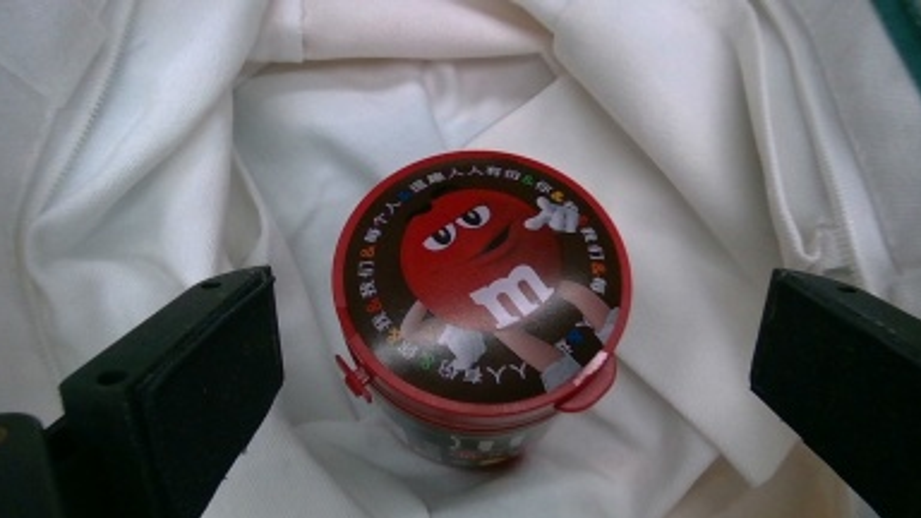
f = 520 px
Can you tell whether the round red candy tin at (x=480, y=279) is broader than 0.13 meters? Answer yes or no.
no
